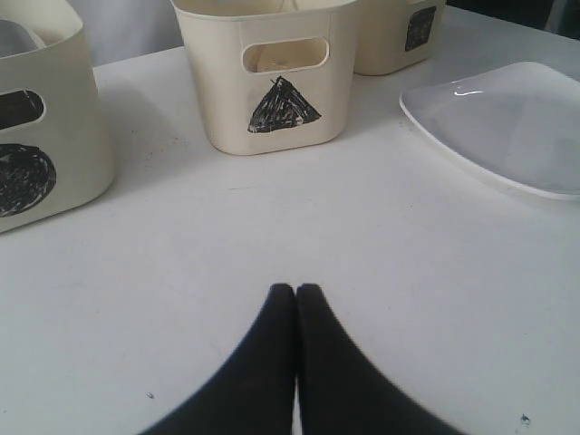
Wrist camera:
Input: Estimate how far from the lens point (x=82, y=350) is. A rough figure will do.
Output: 284 mm.
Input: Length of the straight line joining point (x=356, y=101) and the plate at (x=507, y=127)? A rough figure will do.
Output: 180 mm.
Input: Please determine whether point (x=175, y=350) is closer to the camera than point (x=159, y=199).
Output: Yep.
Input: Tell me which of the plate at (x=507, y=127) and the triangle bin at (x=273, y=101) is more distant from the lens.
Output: The plate.
